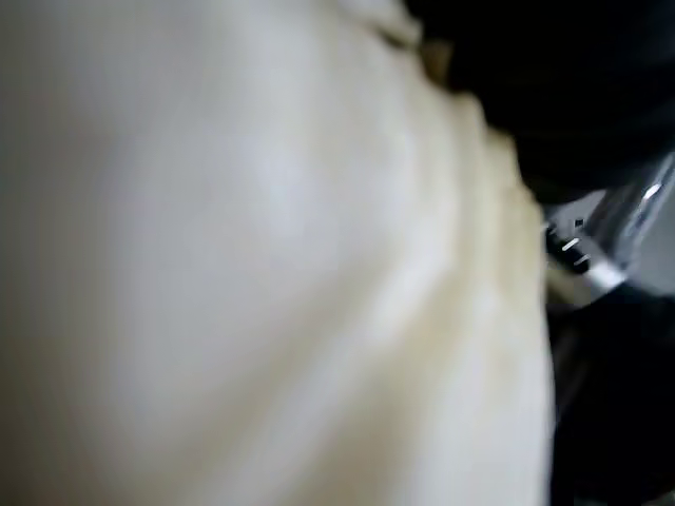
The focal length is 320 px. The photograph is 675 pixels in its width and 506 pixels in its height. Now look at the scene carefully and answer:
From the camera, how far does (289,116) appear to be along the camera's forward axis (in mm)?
69

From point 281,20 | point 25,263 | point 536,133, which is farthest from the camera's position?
point 536,133

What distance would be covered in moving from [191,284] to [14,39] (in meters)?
0.037

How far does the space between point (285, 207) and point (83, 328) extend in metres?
0.046

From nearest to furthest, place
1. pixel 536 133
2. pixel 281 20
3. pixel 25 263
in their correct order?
pixel 25 263
pixel 281 20
pixel 536 133

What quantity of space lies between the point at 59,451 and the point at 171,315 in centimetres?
1.5

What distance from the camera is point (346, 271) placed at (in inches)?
2.92

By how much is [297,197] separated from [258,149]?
0.044 feet

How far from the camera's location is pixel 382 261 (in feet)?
0.280

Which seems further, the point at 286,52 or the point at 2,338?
the point at 286,52

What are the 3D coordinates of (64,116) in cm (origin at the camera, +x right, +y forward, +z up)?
(-2.9, 3.3, 1.5)

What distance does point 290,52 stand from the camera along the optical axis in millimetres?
62

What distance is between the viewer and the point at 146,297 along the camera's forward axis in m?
0.035

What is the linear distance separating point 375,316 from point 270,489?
0.043 m

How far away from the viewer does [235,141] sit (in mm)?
61

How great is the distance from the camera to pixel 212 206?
5.7cm

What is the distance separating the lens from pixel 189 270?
38 mm

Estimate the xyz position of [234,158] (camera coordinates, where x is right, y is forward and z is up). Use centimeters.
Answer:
(-2.2, 6.2, 2.0)

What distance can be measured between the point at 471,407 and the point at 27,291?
0.265 feet

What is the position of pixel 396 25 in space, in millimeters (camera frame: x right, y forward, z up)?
(10, 65, 48)

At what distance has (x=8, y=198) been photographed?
0.038 m

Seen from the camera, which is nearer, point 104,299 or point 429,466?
point 104,299

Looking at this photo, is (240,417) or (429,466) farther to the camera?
(429,466)
